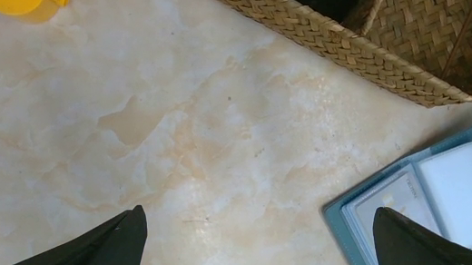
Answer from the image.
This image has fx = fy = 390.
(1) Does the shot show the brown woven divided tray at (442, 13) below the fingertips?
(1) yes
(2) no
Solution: 2
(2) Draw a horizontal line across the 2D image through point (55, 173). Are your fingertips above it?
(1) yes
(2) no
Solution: 2
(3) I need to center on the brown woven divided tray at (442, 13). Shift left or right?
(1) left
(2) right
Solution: 2
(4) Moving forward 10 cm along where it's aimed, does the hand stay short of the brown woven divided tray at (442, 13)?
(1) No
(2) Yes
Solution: 2
